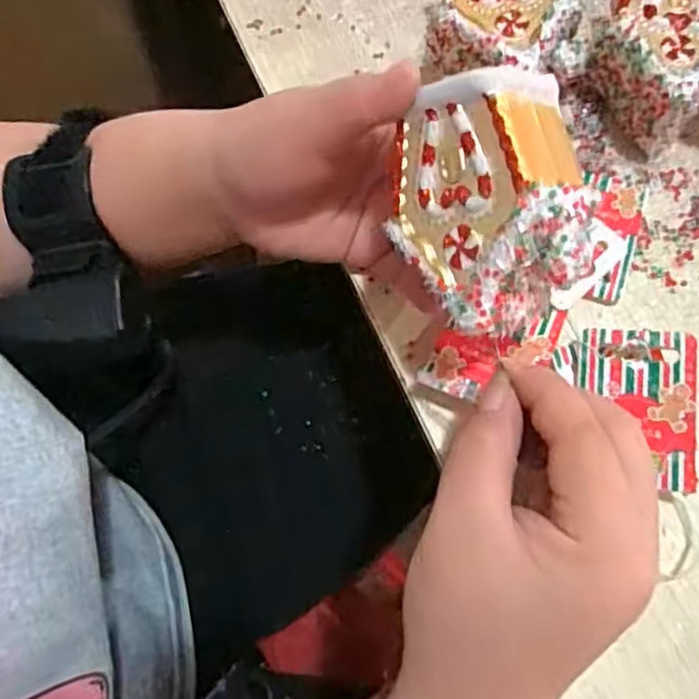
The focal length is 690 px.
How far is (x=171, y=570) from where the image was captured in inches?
14.13

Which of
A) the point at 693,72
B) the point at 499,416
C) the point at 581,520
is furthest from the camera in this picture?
the point at 693,72

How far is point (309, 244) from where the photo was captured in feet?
0.934

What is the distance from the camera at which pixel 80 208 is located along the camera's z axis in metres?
0.293

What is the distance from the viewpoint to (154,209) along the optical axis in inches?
11.24

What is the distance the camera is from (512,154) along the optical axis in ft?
0.649

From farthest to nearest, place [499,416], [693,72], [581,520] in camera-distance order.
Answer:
[693,72] → [499,416] → [581,520]

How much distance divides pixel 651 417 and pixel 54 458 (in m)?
0.224

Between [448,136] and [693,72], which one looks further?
[693,72]

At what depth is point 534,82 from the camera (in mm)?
205

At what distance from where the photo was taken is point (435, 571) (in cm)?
21.2

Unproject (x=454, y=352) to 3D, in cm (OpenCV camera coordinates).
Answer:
(4.3, 0.0, 27.1)

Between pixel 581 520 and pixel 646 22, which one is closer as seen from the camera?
pixel 581 520

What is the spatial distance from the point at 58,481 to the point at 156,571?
96mm

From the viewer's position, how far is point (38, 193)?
0.958 ft

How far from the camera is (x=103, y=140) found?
11.30 inches

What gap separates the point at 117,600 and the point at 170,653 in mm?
36

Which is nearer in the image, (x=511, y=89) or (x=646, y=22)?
(x=511, y=89)

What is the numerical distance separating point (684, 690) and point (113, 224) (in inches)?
10.97

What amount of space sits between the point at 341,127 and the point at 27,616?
0.190 meters

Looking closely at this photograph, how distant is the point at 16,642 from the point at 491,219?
19.9cm

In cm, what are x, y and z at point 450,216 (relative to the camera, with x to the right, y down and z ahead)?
(3.4, -4.5, 21.9)

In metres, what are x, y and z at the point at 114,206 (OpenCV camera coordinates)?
(-0.095, -0.061, 0.289)
